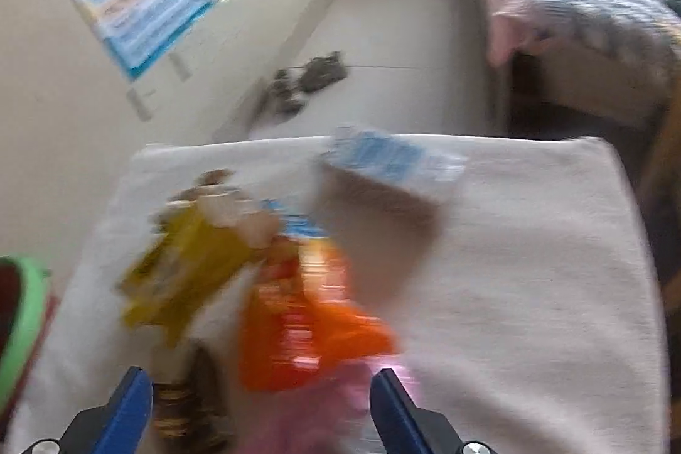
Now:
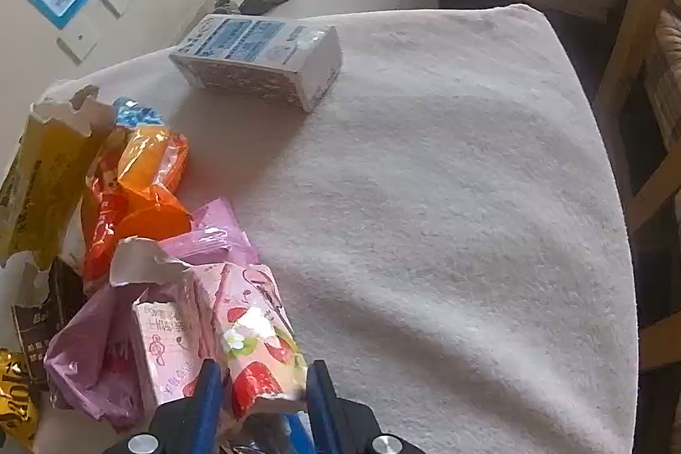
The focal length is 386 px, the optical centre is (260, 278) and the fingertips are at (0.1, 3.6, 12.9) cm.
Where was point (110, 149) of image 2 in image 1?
[283, 258]
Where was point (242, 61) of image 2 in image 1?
[389, 183]
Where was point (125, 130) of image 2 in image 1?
[295, 242]
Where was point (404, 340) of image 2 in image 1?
[513, 429]
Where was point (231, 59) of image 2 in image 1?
[379, 179]
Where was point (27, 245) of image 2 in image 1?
[161, 322]
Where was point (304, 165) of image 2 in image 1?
[432, 283]
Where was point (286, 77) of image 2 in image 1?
[429, 206]
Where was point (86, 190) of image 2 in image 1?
[243, 288]
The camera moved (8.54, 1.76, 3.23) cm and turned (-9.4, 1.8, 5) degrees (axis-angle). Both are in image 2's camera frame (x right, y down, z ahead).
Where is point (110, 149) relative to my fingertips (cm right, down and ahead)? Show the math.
Same point in image 1: (283, 258)
Lens distortion: too large to triangulate
Estimated depth: about 20.3 cm
Right of the camera: about -8.7 cm
Down from the camera: about -7.5 cm
Offset = (right, down, depth) - fingertips = (-8.7, -7.5, 20.3) - (0.1, 3.6, 12.9) = (-8.8, -11.1, 7.4) cm
Between the fingers? no
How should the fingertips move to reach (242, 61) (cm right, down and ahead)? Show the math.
Same point in image 1: (389, 183)
Lens distortion: too large to triangulate
Estimated depth: about 21.1 cm
Right of the camera: about -1.1 cm
Down from the camera: about -13.3 cm
Offset = (right, down, depth) - fingertips = (-1.1, -13.3, 21.1) - (0.1, 3.6, 12.9) = (-1.2, -16.9, 8.2) cm
Between the fingers? no
